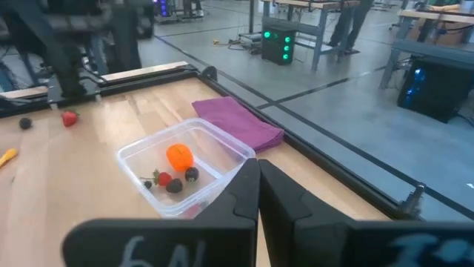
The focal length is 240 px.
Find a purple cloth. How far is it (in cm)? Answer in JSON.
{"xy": [219, 110], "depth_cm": 60.0}
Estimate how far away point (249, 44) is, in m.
4.062
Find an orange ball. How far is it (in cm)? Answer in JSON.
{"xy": [180, 159], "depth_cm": 40.8}
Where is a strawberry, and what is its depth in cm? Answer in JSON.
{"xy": [69, 116], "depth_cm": 56.4}
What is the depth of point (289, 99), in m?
2.620
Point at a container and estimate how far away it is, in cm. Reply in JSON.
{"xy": [221, 153], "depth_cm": 46.3}
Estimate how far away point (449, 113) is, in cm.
228.4
